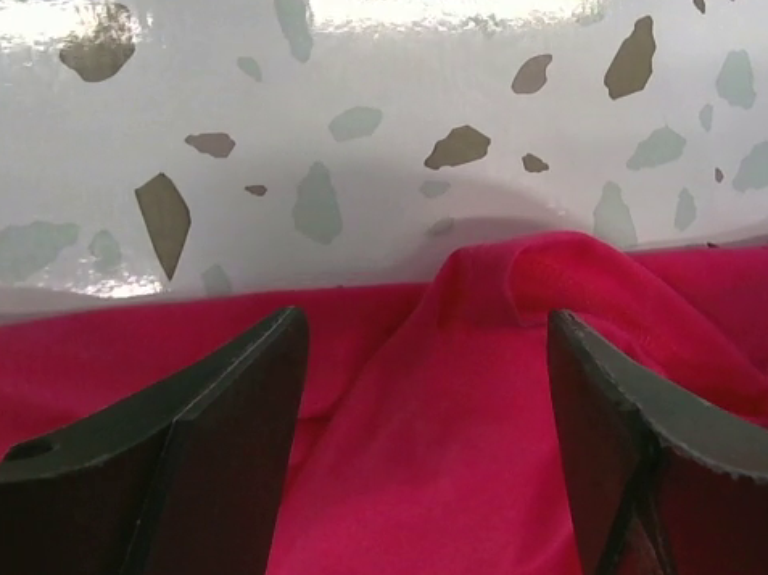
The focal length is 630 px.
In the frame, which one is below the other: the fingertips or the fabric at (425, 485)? The fabric at (425, 485).
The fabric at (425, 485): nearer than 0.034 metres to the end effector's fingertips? No.
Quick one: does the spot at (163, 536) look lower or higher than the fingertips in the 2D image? Lower.
